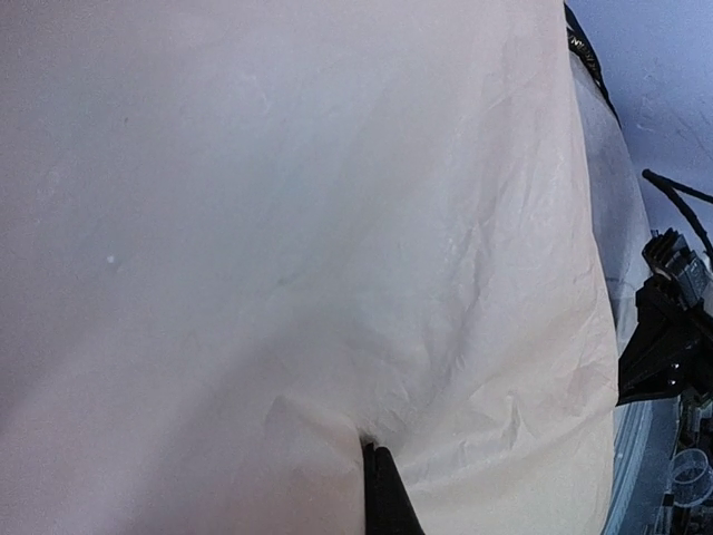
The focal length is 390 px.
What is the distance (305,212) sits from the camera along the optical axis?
0.348ft

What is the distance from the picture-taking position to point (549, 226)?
0.525ft

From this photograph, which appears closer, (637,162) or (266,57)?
(266,57)

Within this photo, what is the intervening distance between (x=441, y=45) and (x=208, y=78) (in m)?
0.098

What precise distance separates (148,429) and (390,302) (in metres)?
0.076

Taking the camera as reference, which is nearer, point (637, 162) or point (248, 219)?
point (248, 219)

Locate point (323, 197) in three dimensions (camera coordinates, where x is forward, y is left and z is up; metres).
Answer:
(0.110, 0.010, 0.020)

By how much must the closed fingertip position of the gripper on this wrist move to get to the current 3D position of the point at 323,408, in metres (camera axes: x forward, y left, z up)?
(0.005, 0.010, 0.014)

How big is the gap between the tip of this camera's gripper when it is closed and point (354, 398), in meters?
0.019

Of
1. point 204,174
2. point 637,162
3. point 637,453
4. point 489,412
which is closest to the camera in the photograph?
point 204,174

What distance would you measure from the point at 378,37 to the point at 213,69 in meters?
0.066

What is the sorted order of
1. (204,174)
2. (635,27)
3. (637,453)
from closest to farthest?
(204,174)
(637,453)
(635,27)

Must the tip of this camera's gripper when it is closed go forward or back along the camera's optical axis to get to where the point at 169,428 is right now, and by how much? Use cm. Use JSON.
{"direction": "back", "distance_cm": 2.1}

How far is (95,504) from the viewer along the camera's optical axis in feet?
0.194

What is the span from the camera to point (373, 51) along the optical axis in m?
0.125

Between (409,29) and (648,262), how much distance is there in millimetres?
190

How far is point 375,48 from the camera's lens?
0.126 metres

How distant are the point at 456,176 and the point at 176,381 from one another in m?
0.115

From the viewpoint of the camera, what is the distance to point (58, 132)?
0.067 meters

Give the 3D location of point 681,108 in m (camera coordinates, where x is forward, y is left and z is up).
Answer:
(0.457, -0.536, 0.264)

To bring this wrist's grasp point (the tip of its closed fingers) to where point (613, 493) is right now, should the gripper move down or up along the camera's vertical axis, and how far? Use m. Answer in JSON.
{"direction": "down", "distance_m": 0.170}

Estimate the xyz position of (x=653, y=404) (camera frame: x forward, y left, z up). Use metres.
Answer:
(0.416, -0.411, -0.188)

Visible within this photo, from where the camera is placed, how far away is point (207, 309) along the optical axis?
86 mm

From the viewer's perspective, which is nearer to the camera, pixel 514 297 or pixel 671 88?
pixel 514 297

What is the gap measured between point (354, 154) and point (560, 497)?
0.210 metres

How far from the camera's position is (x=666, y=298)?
0.216 m

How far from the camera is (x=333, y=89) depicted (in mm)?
115
